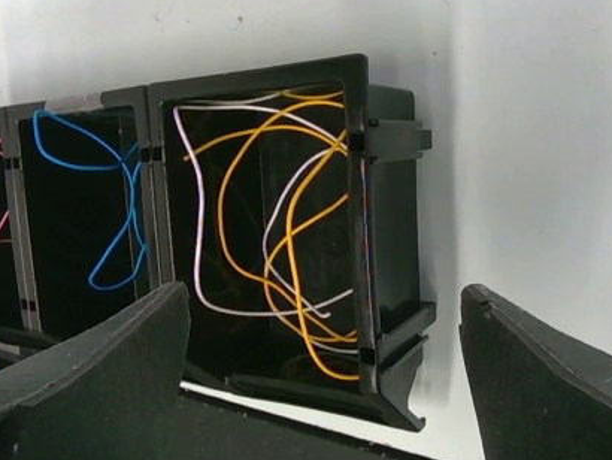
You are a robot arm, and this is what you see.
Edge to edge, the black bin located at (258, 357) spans one hundred thirty-two millimetres.
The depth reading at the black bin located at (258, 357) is three hundred forty-six millimetres.
